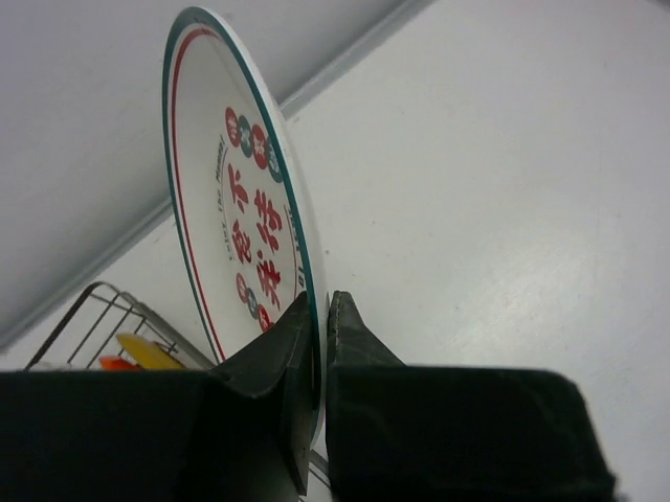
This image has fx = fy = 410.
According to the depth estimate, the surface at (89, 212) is 58 cm from the camera.
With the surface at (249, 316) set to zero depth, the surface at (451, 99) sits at 32 cm.
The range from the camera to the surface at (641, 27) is 50 cm.
